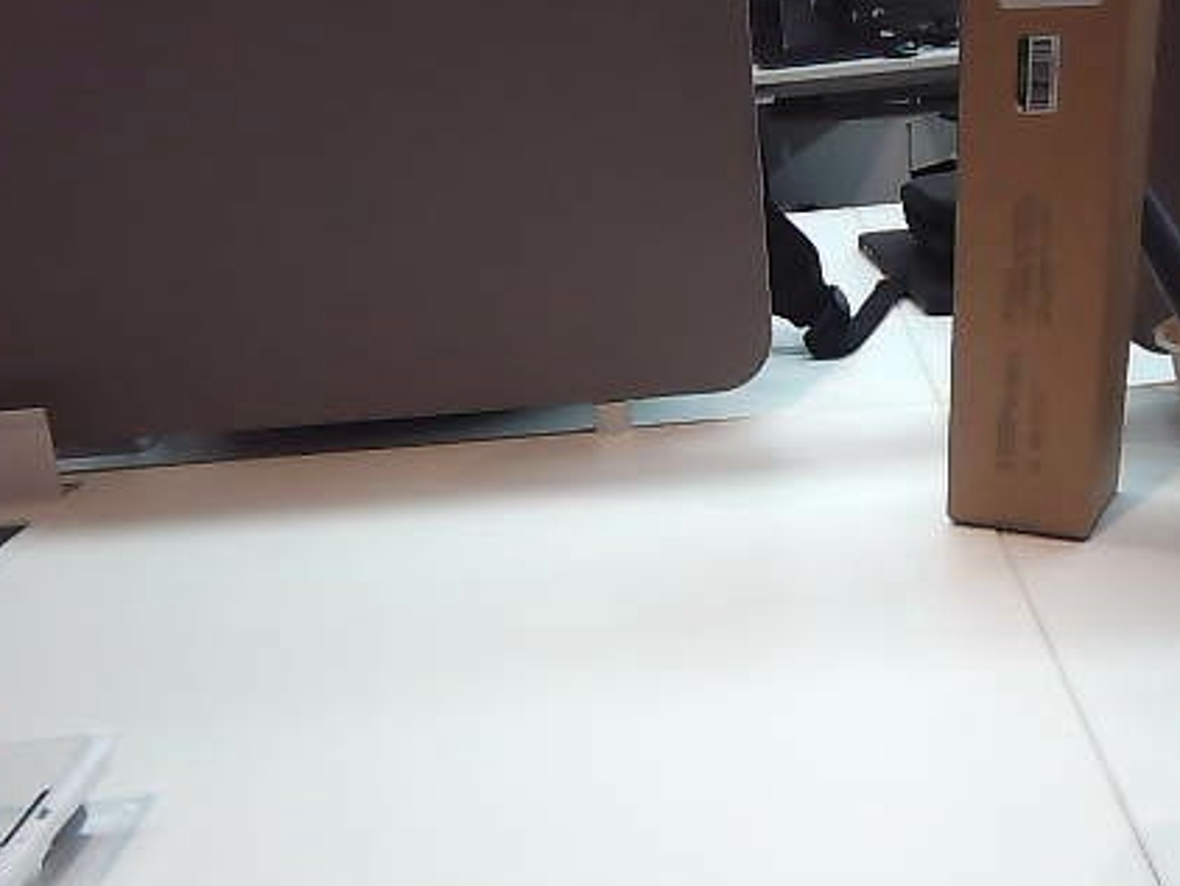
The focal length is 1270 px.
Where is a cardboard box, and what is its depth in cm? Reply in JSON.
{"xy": [1058, 9], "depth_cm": 49.2}
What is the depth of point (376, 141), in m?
0.685
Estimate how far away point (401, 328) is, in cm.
73.5
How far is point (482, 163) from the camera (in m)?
0.692
